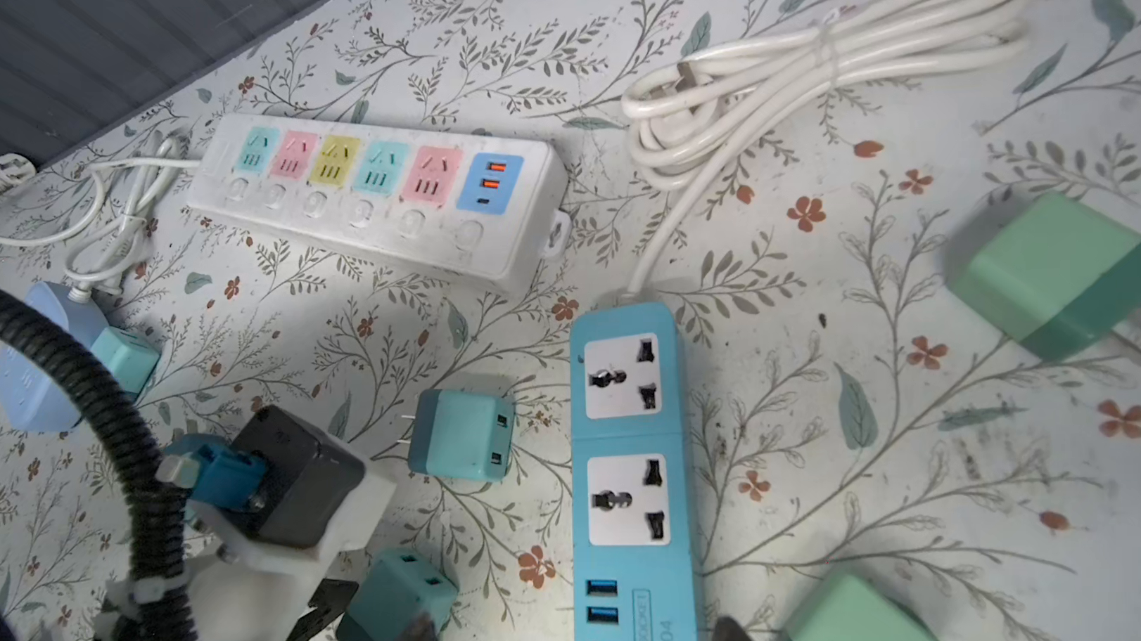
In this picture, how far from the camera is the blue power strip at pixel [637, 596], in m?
0.186 metres
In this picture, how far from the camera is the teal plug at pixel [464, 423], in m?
0.236 metres
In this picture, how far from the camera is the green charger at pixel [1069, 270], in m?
0.165 metres
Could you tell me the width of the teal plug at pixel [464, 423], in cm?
5.0 centimetres
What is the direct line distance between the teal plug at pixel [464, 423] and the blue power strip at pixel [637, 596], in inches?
4.4 inches
